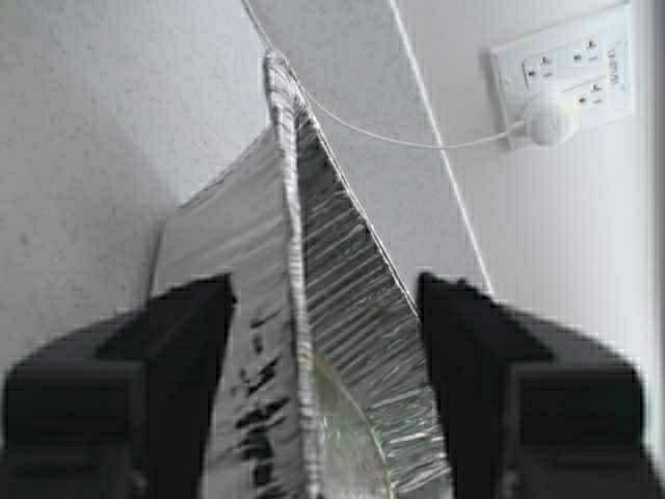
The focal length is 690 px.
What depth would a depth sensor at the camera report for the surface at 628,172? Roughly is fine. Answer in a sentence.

Measured from the camera, the surface at 628,172 is 68 cm away.

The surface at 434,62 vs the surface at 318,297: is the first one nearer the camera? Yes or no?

no

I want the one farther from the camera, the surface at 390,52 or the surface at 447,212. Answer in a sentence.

Ranking the surface at 390,52 and the surface at 447,212 by depth, the farther comes out as the surface at 447,212.

